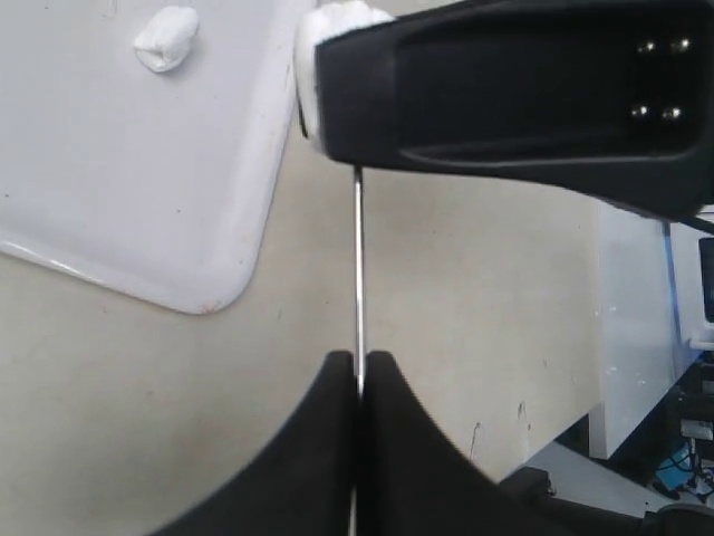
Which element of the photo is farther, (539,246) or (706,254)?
(706,254)

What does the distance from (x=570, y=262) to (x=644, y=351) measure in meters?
0.49

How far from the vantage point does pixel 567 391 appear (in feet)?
2.23

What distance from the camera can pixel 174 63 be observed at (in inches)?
9.35

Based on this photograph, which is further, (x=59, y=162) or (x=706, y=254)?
(x=706, y=254)

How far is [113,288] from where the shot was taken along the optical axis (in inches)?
8.19

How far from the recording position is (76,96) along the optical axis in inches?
8.15

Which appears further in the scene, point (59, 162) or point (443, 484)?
point (59, 162)

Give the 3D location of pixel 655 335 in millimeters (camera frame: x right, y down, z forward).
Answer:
(653, 201, 1207)

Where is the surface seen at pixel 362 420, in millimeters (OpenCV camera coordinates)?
(1, 31, 97)

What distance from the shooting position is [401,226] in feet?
1.28

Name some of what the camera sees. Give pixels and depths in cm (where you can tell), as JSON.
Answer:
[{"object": "tray", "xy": [113, 168], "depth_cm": 21.7}, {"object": "thin metal skewer", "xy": [357, 269]}]

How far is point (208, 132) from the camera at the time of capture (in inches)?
10.06

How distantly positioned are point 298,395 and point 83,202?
14.8 centimetres

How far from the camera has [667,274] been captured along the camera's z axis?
4.642 feet

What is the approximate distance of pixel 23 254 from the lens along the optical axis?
185 mm

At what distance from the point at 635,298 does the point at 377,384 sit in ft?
3.63

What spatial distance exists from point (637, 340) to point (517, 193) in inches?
24.77
